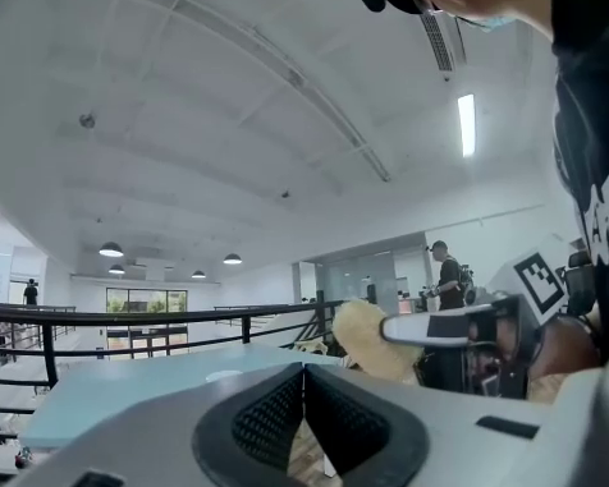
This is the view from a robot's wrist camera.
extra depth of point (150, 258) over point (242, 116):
2.6 m
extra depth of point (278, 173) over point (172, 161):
0.8 m
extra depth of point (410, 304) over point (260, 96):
2.4 m
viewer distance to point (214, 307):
5.8 m
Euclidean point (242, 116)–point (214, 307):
5.5 m
